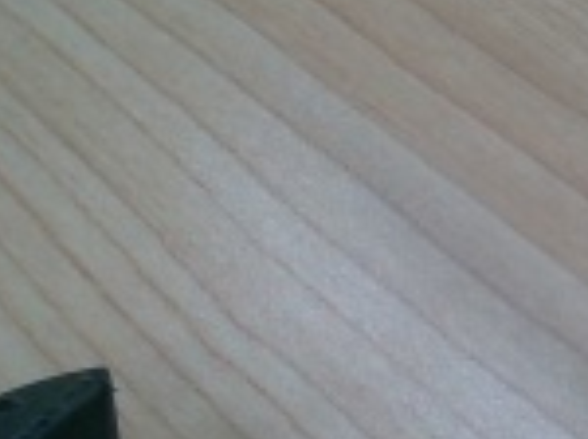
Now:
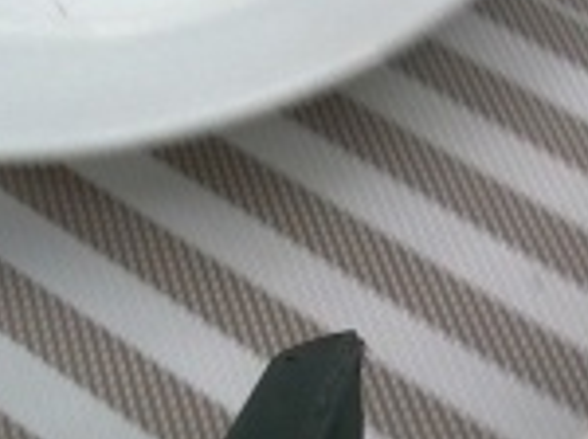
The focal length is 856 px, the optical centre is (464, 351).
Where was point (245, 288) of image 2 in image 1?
out of view
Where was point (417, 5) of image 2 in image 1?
out of view
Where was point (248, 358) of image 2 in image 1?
out of view
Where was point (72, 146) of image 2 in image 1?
out of view
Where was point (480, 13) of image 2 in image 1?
out of view
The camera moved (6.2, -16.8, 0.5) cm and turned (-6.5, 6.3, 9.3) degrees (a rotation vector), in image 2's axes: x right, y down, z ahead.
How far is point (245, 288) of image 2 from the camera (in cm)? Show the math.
Same point in image 1: out of view, so can't triangulate
Depth ~ 16.4 cm
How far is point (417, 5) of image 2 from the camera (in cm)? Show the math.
Same point in image 1: out of view, so can't triangulate
Depth ~ 14.5 cm
